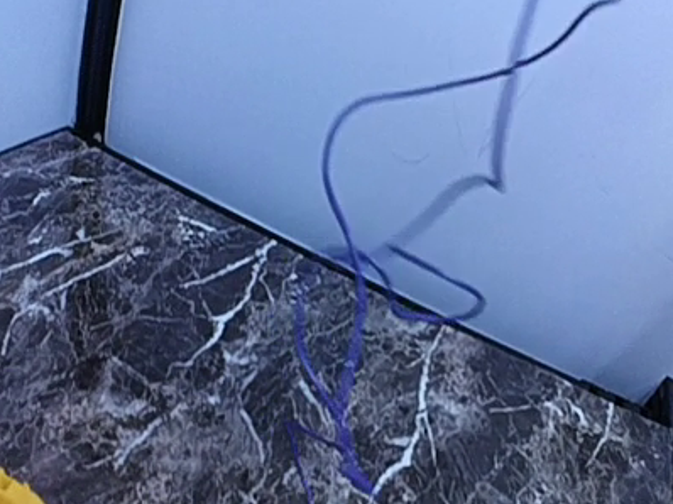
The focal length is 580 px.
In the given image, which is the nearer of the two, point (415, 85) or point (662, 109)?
point (662, 109)

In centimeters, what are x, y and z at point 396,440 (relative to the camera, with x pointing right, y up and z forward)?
(3.9, -12.9, 38.2)

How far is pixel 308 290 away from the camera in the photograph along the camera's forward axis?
49.5 cm

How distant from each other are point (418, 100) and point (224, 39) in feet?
0.708

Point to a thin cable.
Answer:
[514, 65]

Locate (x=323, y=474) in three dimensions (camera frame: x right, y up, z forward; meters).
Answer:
(-0.010, -0.138, 0.344)

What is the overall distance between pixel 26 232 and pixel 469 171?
1.306 feet

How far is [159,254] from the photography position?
48.1cm

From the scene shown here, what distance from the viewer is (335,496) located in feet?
1.094

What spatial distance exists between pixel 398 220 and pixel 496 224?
0.097 m

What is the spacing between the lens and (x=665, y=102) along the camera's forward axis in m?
0.413

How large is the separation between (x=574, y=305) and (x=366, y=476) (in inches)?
11.25

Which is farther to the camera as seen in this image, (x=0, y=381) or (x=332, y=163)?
(x=332, y=163)

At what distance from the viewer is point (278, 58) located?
548mm

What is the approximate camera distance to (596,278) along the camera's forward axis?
19.80 inches

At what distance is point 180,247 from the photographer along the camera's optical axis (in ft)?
1.628

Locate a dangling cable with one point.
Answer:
[443, 85]

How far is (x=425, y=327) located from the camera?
49.4 centimetres

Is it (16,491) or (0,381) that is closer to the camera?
(16,491)
